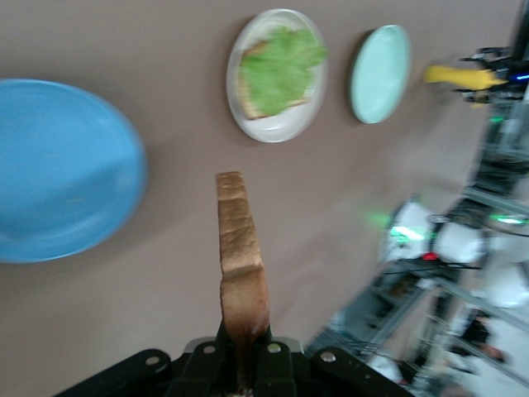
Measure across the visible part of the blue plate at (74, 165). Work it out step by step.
Real size ~ 19.6 cm
Edge pixels: (73, 87), (73, 253)
Size in pixels = 253 - 87 = 166 px
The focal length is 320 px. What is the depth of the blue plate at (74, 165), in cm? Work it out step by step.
Distance = focal length * real size / size in pixels = 320 * 19.6 / 166 = 37.8 cm
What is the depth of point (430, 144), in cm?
107.2
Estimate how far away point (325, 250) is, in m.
0.852
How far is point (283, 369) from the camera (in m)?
0.101
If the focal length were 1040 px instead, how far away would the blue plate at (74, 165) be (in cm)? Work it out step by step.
Distance = focal length * real size / size in pixels = 1040 * 19.6 / 166 = 122.8 cm
